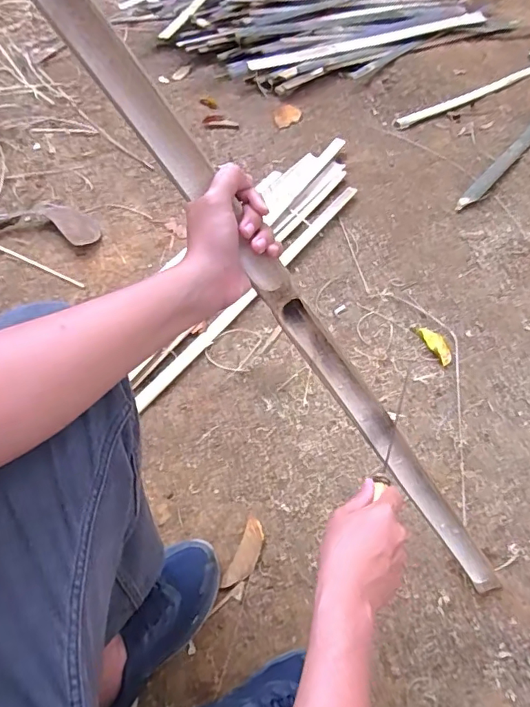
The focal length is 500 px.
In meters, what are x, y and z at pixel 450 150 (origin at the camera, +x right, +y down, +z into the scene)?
(0.501, -0.546, 1.306)

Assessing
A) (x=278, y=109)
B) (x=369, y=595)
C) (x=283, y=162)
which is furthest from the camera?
(x=278, y=109)

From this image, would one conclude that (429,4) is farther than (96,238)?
Yes

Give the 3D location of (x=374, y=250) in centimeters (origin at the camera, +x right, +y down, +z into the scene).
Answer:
(24.7, -22.9, 109.6)

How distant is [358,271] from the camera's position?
105.6cm

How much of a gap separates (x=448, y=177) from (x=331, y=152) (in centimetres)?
30.7

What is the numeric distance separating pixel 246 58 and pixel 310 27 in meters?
0.247

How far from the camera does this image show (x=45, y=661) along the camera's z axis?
15.43 inches

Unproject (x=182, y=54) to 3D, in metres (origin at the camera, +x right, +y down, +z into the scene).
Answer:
(-0.260, -0.956, 1.613)

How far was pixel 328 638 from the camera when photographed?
382 millimetres

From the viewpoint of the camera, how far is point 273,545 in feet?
2.444

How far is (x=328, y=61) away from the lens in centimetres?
151.4

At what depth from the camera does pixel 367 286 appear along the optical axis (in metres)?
1.032

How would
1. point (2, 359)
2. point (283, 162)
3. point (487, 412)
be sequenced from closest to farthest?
1. point (2, 359)
2. point (487, 412)
3. point (283, 162)

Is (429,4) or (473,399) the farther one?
(429,4)

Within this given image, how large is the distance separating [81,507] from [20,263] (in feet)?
2.838

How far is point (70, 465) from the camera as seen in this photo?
416 mm

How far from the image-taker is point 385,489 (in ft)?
1.700

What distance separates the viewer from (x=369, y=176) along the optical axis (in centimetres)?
124.9

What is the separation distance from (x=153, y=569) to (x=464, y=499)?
0.478 metres

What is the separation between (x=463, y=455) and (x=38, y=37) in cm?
187.4

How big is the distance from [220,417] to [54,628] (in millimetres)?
497
